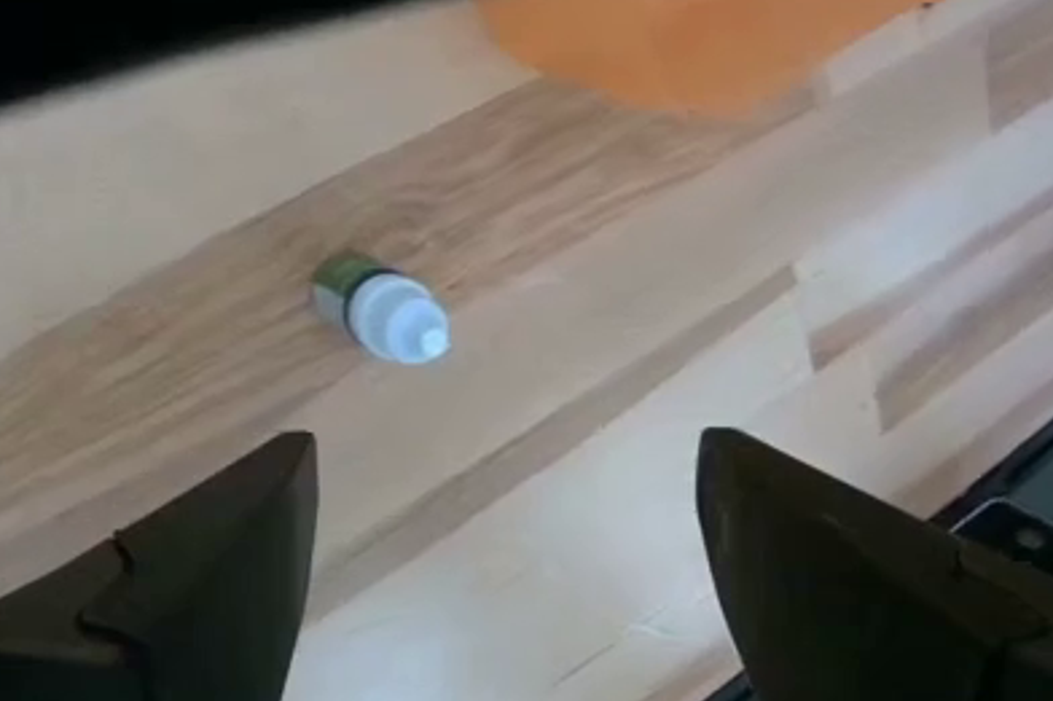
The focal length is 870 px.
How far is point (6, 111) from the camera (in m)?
0.17
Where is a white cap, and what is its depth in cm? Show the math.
Location: (396, 318)
Opposite edges: (351, 296), (450, 346)
Span in the image = √((450 − 351)² + (346 − 296)²) = 111 px
True span ≈ 2.4 cm
Distance = focal length × true span ÷ span in the image = 870 × 2.4 ÷ 111 = 18.8 cm
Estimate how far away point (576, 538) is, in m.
0.27
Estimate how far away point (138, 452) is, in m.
0.20
